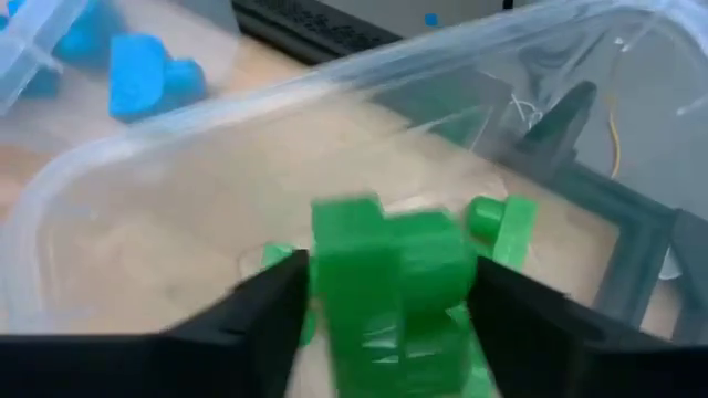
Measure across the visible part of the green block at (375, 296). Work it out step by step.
Real span ~ 3.8 cm
Endpoints: (315, 296), (466, 296)
Apparent span = 466 - 315 = 151 px
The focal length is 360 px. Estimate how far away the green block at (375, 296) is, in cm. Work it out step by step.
Depth = focal length * real span / apparent span = 360 * 3.8 / 151 = 9.1 cm
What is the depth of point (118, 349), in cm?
3.4
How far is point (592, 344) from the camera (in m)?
0.054
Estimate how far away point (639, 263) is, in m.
0.237
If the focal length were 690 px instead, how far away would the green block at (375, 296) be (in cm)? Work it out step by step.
Depth = focal length * real span / apparent span = 690 * 3.8 / 151 = 17.4 cm
